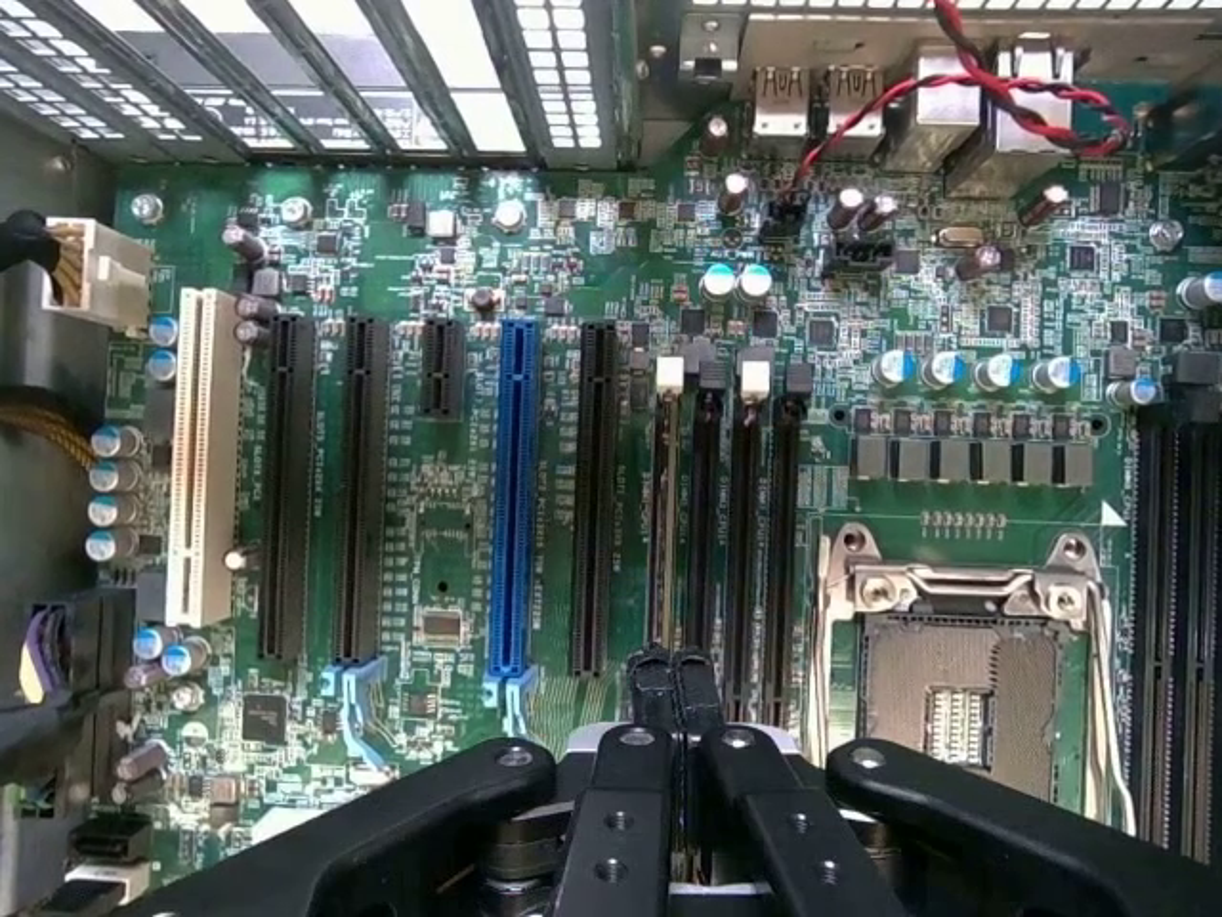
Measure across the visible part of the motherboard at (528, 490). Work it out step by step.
True span ≈ 26.7 cm
Edges: (115, 514), (1137, 457)
Span in pixels = √((1137 − 115)² + (514 − 457)²) = 1024 px
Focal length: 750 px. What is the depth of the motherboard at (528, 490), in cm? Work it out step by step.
Depth = focal length × true span / span in pixels = 750 × 26.7 / 1024 = 19.6 cm
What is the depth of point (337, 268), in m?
0.201
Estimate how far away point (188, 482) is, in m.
0.186
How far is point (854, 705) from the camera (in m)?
0.192
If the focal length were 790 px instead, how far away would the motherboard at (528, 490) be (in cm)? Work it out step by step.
Depth = focal length × true span / span in pixels = 790 × 26.7 / 1024 = 20.6 cm
